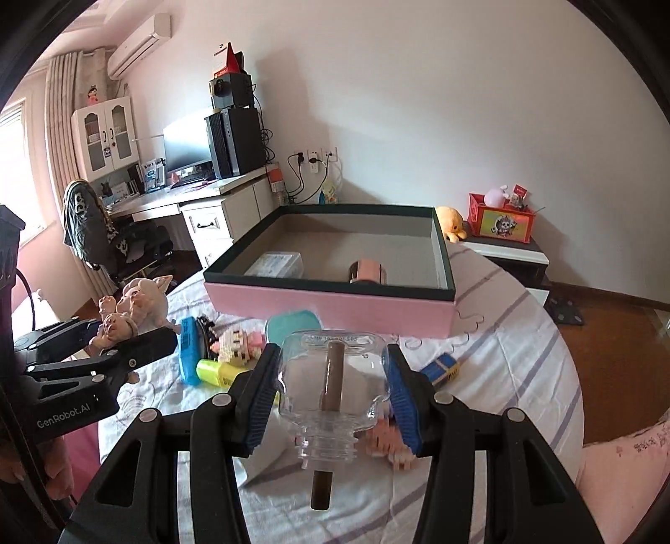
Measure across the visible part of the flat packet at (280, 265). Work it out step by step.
Real size: about 6.7 cm
Opposite edges: (251, 265), (303, 265)
Size in the image = 303 - 251 = 52 px
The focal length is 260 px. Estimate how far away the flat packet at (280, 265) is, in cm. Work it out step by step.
Depth = focal length * real size / size in the image = 260 * 6.7 / 52 = 33.5 cm
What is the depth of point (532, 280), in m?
0.916
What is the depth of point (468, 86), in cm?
82.6
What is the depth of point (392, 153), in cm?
116.4
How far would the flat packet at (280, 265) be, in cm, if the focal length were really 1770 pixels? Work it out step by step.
Depth = focal length * real size / size in the image = 1770 * 6.7 / 52 = 228.1 cm
